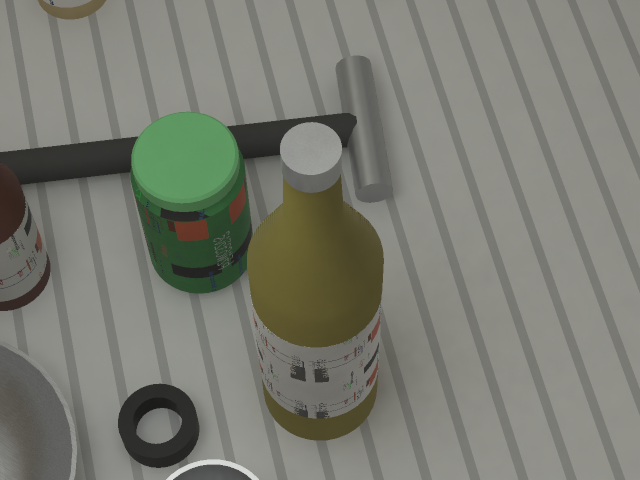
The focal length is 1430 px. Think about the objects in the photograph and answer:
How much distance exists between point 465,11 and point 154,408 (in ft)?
1.29

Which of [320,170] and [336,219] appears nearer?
[320,170]

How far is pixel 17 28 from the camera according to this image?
1100mm

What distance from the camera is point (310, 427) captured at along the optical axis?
3.013 feet

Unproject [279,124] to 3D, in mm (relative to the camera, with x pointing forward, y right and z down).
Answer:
(1025, -29, -83)

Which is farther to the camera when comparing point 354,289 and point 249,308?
point 249,308

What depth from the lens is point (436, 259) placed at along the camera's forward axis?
100.0 centimetres

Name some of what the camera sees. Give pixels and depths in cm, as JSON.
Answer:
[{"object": "bottle", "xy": [316, 294], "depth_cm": 76.3}]

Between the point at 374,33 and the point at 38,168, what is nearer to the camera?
the point at 38,168

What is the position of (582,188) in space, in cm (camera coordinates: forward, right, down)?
(102.5, 18.8, -3.7)

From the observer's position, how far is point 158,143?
2.945 feet

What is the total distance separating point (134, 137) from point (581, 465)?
0.39 metres

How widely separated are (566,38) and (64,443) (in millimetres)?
484

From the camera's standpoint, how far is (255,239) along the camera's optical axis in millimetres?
786

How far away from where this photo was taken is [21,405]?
93.7 centimetres

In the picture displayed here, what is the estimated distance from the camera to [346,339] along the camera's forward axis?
806mm

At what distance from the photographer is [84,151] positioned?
1.02 meters

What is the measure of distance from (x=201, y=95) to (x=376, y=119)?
0.14 metres
